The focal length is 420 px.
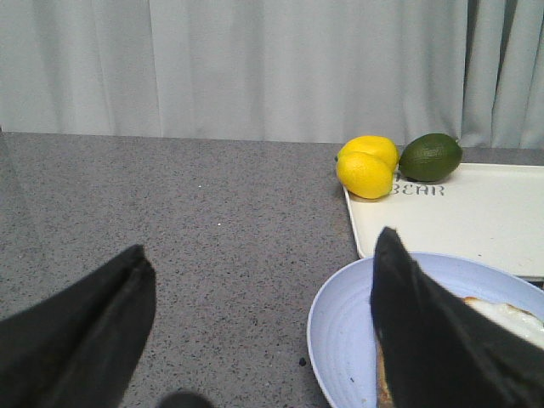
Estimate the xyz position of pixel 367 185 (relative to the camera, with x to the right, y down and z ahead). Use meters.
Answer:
(0.118, -0.002, 0.521)

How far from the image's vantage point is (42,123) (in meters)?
0.73

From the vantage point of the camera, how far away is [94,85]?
0.69 meters

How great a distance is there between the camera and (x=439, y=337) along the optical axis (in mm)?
80

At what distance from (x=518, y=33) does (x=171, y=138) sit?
0.58 m

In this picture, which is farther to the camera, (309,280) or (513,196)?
(513,196)

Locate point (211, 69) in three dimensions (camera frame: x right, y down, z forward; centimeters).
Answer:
(-9.8, -18.8, 67.1)

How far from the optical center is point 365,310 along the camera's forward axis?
371mm

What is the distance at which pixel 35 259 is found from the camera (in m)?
0.43

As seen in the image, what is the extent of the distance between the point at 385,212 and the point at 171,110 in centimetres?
39.3

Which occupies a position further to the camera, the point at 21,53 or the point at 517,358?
the point at 21,53

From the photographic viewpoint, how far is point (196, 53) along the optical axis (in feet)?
2.16

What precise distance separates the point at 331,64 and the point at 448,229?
319 mm

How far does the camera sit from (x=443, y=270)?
397mm

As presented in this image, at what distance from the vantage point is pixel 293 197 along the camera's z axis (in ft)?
1.82

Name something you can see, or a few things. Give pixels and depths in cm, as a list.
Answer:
- plate (340,315): 36.0 cm

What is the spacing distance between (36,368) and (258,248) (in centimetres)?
39.5

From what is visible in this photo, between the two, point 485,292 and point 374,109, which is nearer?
point 485,292
